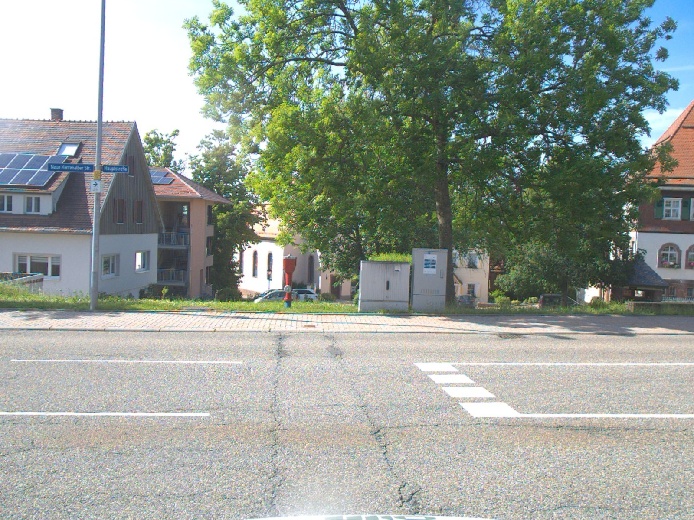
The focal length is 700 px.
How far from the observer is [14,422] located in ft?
20.7

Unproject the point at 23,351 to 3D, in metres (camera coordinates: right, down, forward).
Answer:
(-4.79, 1.29, 10.33)

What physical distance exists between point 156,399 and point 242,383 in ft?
3.81

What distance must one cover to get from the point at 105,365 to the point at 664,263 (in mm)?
56628

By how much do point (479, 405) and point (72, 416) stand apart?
13.0ft

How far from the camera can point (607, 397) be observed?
7710 mm

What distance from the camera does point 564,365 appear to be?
31.7 ft

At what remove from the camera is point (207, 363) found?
9.48 meters

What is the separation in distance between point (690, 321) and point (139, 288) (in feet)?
121

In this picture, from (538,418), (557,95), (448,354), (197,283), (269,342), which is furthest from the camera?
(197,283)

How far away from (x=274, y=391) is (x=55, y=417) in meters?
2.31

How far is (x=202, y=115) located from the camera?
1848 cm

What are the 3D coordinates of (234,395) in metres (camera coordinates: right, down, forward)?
(-1.20, 1.38, 7.44)

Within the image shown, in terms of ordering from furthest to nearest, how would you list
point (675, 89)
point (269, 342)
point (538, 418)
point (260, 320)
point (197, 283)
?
point (197, 283) → point (675, 89) → point (260, 320) → point (269, 342) → point (538, 418)

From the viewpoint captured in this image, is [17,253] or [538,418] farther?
[17,253]

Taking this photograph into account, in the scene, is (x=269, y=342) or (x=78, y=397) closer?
(x=78, y=397)

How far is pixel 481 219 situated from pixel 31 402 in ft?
51.8

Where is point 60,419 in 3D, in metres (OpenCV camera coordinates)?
(-2.62, 1.39, 6.40)

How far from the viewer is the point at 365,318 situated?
1488cm

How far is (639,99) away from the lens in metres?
18.7

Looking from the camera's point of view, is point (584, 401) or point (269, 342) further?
point (269, 342)

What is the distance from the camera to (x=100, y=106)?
14.9m

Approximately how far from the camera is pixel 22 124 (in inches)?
1694
